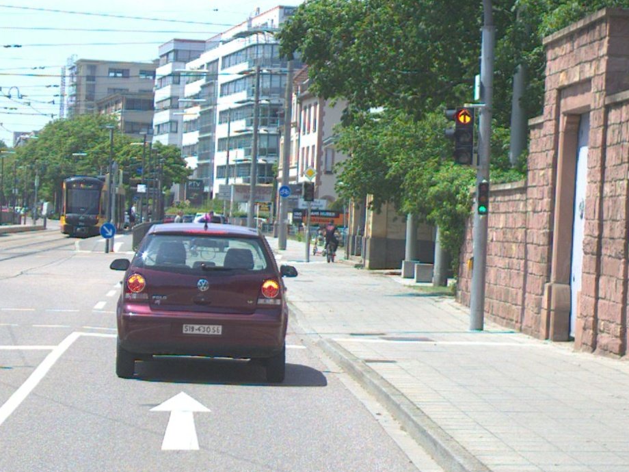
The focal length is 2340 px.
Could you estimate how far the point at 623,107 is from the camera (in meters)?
26.6

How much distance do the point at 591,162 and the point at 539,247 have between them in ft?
13.7

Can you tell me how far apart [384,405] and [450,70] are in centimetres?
2795

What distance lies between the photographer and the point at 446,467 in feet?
48.5

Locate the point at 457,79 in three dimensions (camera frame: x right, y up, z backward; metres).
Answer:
(2.90, 3.16, -47.84)

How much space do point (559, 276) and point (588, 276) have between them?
93 cm

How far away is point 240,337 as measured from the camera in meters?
21.5

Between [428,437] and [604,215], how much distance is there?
1316 centimetres

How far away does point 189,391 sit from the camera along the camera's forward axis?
20.1 metres

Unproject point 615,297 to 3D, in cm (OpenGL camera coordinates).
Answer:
(338, -69, -2643)

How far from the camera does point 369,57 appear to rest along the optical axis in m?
44.3

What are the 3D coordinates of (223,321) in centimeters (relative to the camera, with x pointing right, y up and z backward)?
(-83, -78, -2144)

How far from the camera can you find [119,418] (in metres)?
17.8

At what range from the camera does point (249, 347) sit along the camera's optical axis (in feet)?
70.6

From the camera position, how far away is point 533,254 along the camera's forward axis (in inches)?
1363

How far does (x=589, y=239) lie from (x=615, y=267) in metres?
3.58

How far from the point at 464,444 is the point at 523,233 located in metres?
21.1

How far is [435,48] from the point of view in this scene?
4452 cm
